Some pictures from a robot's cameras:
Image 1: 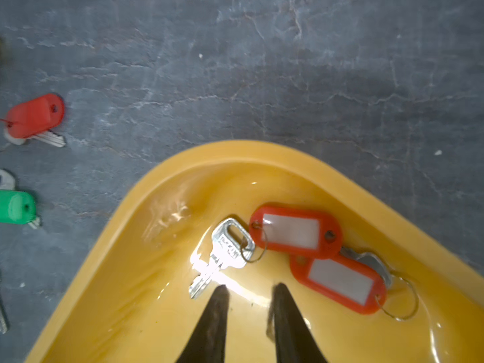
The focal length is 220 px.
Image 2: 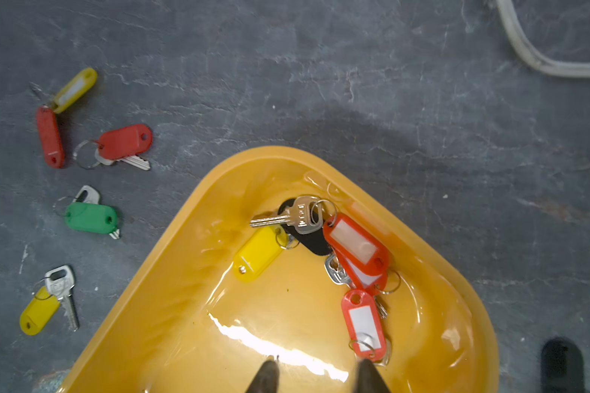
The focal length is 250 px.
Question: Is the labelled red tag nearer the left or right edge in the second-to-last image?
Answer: Right.

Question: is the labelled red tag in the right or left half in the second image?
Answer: Left.

